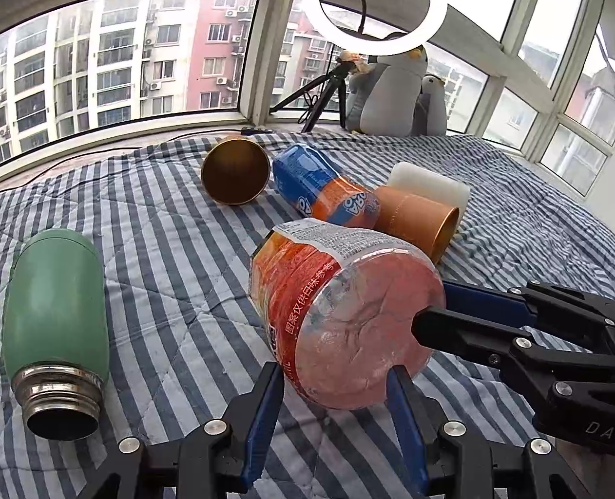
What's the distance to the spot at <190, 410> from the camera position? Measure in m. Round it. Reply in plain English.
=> The distance from the camera to the spot at <190, 410> comes out to 0.15 m.
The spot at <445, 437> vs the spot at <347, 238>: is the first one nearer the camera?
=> Yep.
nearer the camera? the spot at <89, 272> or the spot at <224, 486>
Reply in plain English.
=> Of the spot at <89, 272> and the spot at <224, 486>, nearest the camera position is the spot at <224, 486>.
